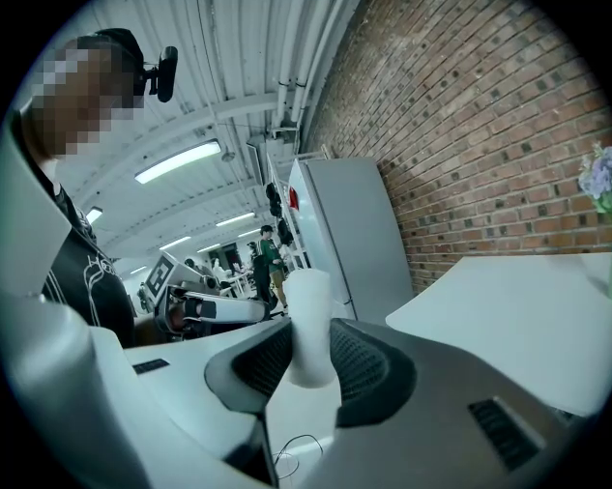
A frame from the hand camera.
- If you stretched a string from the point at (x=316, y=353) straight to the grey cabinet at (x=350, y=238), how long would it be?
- 774 millimeters
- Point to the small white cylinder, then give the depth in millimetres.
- (x=309, y=321), 102 millimeters
